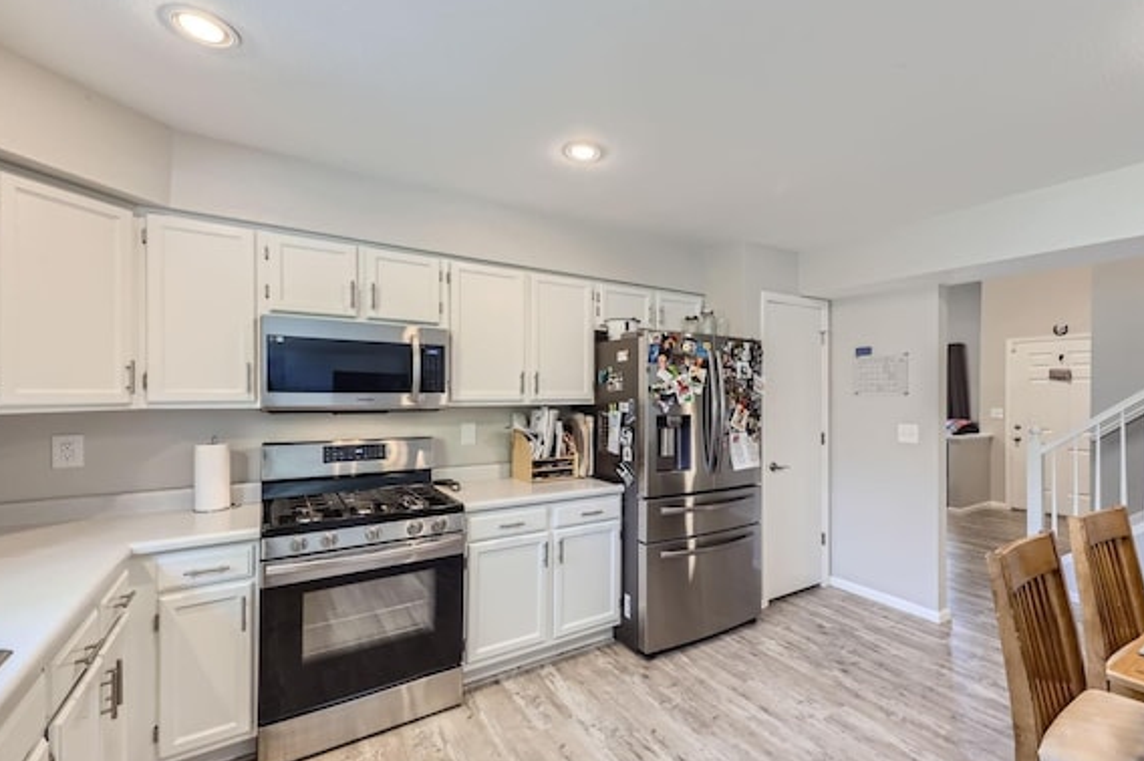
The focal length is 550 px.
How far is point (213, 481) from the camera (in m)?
2.301
